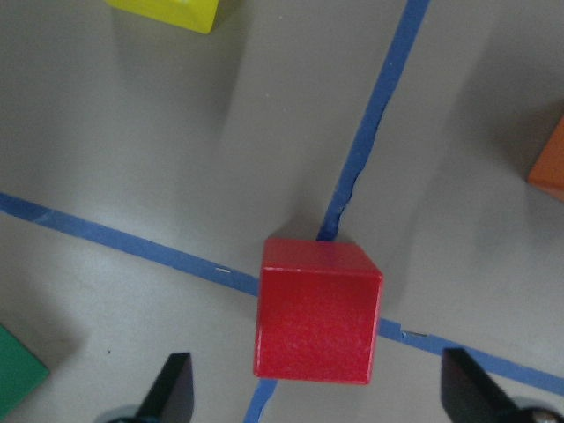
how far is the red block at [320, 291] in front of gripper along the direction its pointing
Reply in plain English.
Around 0.2 inches to go.
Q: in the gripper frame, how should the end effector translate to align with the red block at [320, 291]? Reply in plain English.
Adjust 0.1 inches right and 1.0 inches up.
